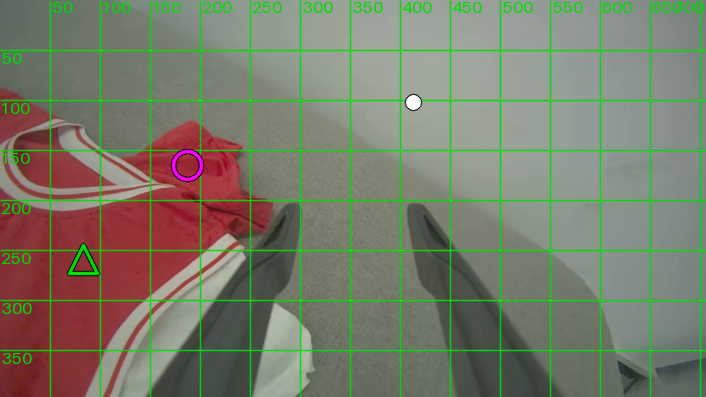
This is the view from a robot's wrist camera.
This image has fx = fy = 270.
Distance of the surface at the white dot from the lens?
52.4 cm
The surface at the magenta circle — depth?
24.2 cm
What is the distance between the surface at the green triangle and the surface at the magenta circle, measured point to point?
10.4 cm
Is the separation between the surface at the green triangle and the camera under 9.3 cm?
no
